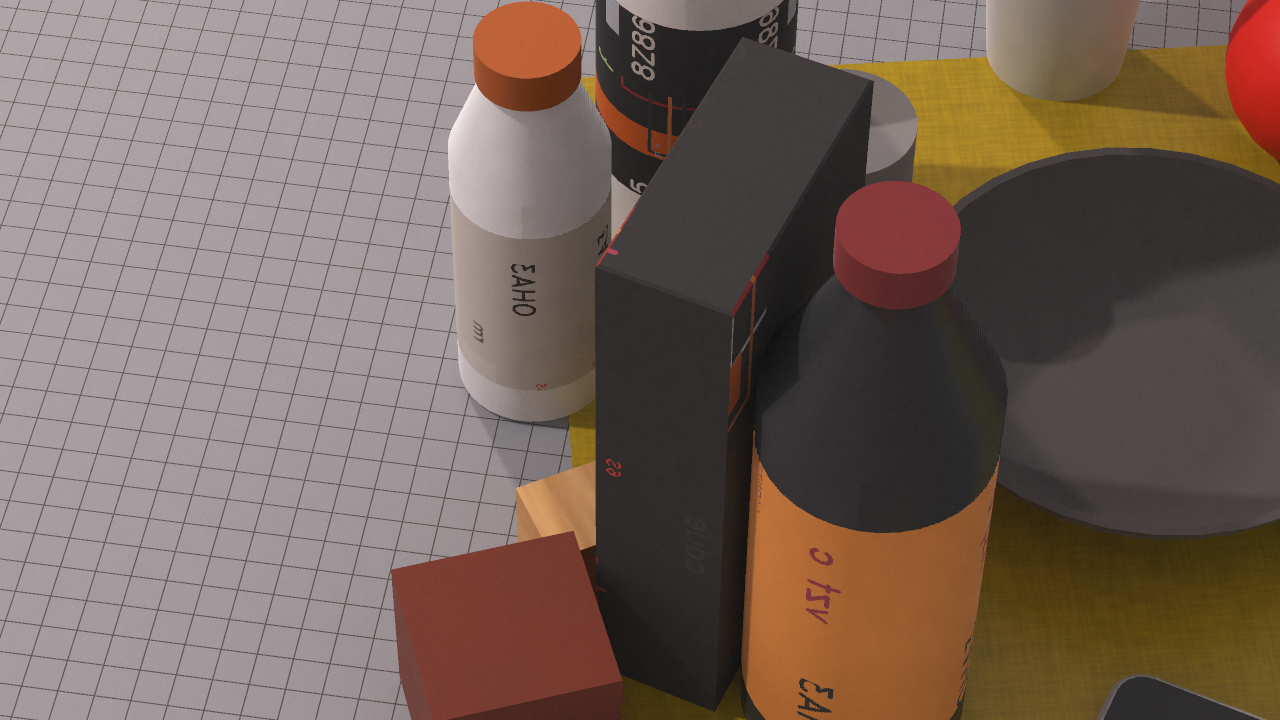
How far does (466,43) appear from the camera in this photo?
1131 millimetres

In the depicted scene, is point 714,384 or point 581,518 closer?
point 714,384

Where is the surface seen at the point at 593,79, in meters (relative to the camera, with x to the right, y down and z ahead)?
(-0.015, -0.093, 1.119)

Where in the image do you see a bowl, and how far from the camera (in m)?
[1133, 337], 1.044 m

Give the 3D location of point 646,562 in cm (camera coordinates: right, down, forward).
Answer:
(0.2, 5.5, 91.9)

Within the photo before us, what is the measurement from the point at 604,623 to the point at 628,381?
111 millimetres

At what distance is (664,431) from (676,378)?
23 mm

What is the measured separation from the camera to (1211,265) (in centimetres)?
105.2

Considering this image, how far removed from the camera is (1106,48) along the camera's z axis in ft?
3.600

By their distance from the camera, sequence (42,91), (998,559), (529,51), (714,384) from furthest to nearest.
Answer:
(42,91), (998,559), (529,51), (714,384)

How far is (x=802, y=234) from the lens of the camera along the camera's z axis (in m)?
0.863

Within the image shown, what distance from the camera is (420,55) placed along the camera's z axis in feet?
3.699

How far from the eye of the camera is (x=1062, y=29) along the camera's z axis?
1.084 metres

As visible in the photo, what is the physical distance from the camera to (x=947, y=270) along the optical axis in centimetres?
80.9

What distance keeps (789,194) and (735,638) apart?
15.6cm

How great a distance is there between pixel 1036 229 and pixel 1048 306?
24 millimetres

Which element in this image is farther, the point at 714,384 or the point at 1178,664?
the point at 1178,664

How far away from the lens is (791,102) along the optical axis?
0.871 metres
